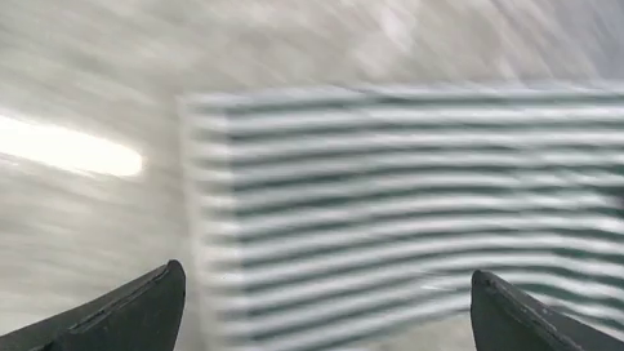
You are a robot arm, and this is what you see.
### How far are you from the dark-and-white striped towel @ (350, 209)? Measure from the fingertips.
22.0 centimetres

